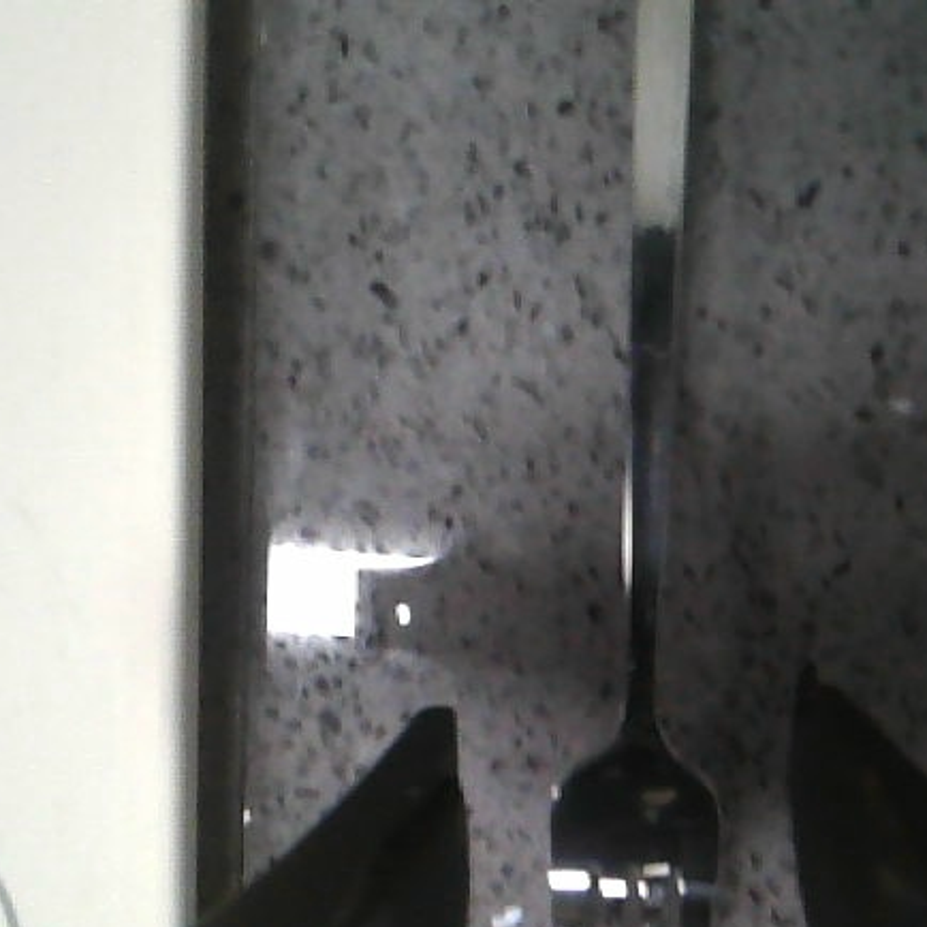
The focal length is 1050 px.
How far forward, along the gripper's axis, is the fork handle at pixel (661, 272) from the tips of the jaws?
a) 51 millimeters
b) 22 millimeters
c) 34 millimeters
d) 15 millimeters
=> a
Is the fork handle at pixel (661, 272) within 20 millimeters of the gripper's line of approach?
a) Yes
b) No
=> b
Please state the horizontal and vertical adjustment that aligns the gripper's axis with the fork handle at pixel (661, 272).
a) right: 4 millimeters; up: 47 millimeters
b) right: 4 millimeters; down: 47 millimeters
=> a
